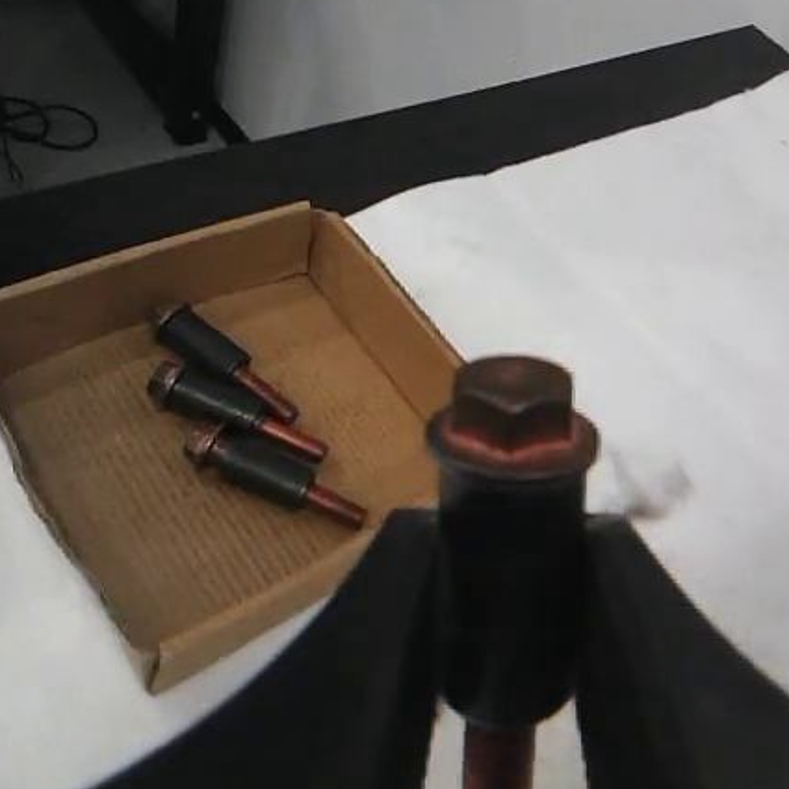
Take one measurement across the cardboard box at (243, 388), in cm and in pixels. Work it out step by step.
True size ≈ 15.1 cm
Opposite edges: (37, 512), (404, 293)
Apparent size = √((404 - 37)² + (512 - 293)²) = 427 px
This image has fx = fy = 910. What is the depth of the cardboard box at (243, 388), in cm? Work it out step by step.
Distance from the camera = focal length · true size / apparent size = 910 · 15.1 / 427 = 32.2 cm
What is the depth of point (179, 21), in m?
1.451
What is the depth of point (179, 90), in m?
1.523
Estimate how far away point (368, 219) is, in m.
0.426
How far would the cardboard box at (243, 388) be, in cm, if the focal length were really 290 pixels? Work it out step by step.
Distance from the camera = focal length · true size / apparent size = 290 · 15.1 / 427 = 10.3 cm
